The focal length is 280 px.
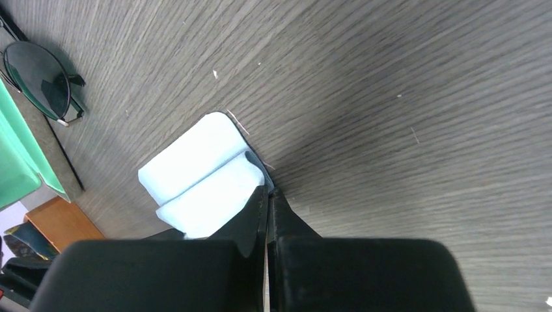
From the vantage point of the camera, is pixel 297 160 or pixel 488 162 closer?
pixel 488 162

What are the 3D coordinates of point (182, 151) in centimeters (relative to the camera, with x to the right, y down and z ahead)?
(-5.7, -0.5, 17.8)

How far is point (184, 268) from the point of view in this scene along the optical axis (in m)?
0.032

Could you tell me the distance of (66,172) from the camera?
0.303 m

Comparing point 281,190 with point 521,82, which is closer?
point 521,82

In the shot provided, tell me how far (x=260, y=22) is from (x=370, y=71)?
45 millimetres

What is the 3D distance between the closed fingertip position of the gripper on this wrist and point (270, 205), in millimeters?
32

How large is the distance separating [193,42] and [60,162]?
258 mm

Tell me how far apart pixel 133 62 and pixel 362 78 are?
0.423 ft

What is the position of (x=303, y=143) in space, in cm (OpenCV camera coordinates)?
(1.4, -0.7, 12.5)

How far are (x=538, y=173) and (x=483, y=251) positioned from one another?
38mm

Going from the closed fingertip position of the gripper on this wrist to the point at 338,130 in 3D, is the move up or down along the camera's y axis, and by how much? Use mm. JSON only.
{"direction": "up", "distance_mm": 29}

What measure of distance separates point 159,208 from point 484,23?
242mm

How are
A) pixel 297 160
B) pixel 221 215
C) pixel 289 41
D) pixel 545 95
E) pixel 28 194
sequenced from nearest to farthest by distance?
1. pixel 545 95
2. pixel 289 41
3. pixel 297 160
4. pixel 221 215
5. pixel 28 194

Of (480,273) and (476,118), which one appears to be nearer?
(476,118)

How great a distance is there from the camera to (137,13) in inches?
5.42

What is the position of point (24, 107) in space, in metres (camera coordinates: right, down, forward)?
(-0.228, -0.048, 0.255)

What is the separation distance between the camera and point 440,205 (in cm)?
10.7

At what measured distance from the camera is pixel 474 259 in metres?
0.111

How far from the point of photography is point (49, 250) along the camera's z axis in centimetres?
35.4

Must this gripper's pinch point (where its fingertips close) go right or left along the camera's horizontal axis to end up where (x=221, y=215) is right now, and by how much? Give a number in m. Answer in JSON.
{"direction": "left", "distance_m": 0.031}

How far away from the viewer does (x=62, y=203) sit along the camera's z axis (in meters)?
0.371

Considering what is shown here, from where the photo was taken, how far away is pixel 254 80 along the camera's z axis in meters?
0.122

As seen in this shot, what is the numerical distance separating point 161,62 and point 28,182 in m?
0.313

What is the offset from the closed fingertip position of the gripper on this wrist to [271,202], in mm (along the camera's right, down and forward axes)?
(2, 0, -28)

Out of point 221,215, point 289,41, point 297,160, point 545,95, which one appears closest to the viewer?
point 545,95

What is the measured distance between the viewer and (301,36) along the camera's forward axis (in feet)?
0.332
